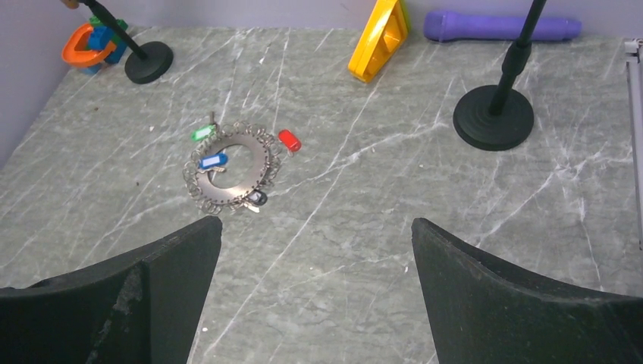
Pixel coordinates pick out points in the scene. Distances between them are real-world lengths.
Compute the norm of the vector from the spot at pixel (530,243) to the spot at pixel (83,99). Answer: 90 cm
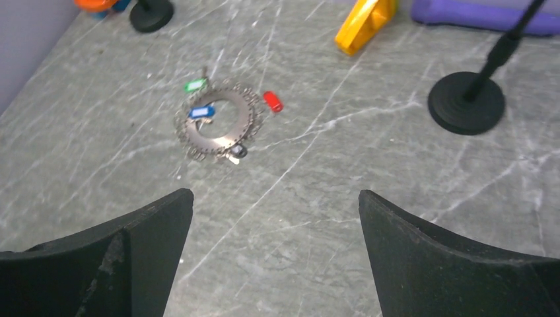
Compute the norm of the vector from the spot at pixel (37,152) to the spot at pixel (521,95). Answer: 92 cm
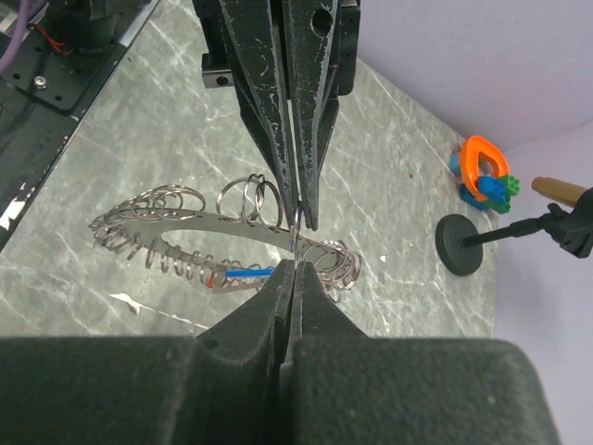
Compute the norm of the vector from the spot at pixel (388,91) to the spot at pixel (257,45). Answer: 62 cm
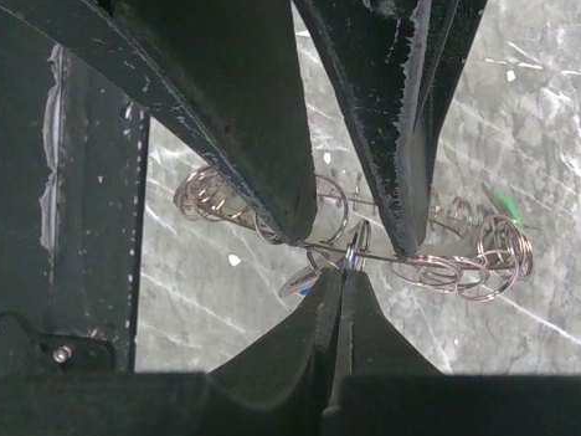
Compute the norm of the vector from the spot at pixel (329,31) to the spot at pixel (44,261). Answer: 42 cm
